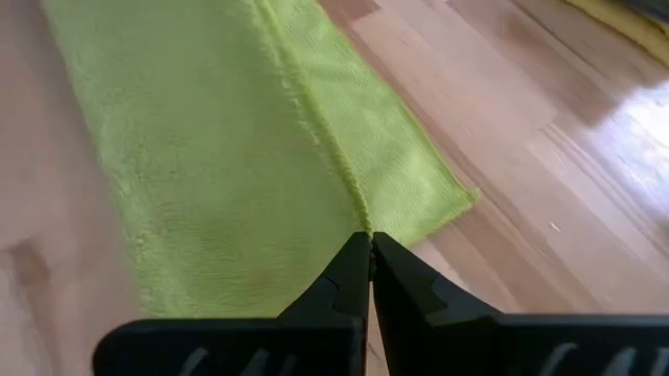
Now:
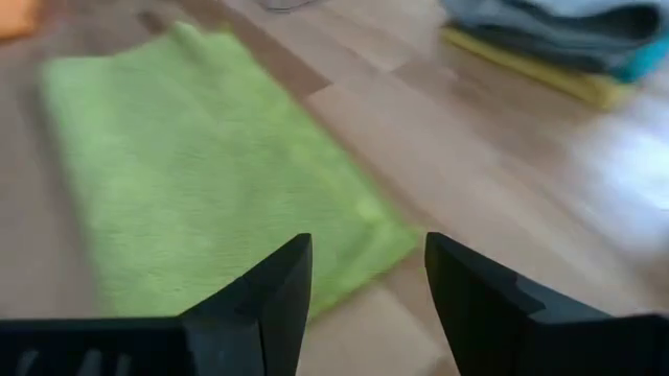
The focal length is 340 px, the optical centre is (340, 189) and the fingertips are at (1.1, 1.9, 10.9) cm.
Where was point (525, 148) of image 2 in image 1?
[582, 105]
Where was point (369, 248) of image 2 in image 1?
[421, 204]
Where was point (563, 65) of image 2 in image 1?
[633, 7]
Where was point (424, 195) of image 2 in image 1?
[479, 153]
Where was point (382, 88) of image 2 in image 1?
[435, 19]
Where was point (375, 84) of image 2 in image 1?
[429, 14]
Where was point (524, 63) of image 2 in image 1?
[591, 2]
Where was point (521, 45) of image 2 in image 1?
out of view
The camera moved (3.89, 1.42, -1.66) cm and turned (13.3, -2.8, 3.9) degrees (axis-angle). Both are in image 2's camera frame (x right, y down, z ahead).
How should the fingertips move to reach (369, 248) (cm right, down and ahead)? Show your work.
Same point in image 1: (421, 204)
Lens distortion: small
With the camera's turn undone = (421, 204) rotated by (-13.3, 2.8, -3.9) degrees = (446, 280)
Disparity in x = 446 - 369 = 77 px
Pixels from centre = 446 - 340 = 106 px
Depth = (focal length * move right - pixels from centre * move ahead) / disparity = (340 * 3.89 - 106 * (-1.66)) / 77 = (1322.6 - (-175.96)) / 77 = 1498.56 / 77 = 19.5 cm
Right of the camera = (x - centre x) * depth / focal length = (369 - 340) * 19.5 / 340 = 1.7 cm
Down from the camera = (y - centre y) * depth / focal length = (248 - 189) * 19.5 / 340 = 3.4 cm
Offset = (right, down, depth) - fingertips = (1.7, 3.4, 19.5) - (1.1, 1.9, 10.9) = (0.6, 1.5, 8.6) cm
Between the fingers? no
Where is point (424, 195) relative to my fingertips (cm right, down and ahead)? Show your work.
Same point in image 1: (479, 153)
Lens distortion: small
With the camera's turn undone = (479, 153) rotated by (-13.3, 2.8, -3.9) degrees = (499, 222)
Disparity in x = 499 - 424 = 75 px
Pixels from centre = 499 - 340 = 159 px
Depth = (focal length * move right - pixels from centre * move ahead) / disparity = (340 * 3.89 - 159 * (-1.66)) / 75 = (1322.6 - (-263.94)) / 75 = 1586.54 / 75 = 21.2 cm
Right of the camera = (x - centre x) * depth / focal length = (424 - 340) * 21.2 / 340 = 5.2 cm
Down from the camera = (y - centre y) * depth / focal length = (195 - 189) * 21.2 / 340 = 0.4 cm
Offset = (right, down, depth) - fingertips = (5.2, 0.4, 21.2) - (1.1, 1.9, 10.9) = (4.1, -1.5, 10.3) cm
Between the fingers? no
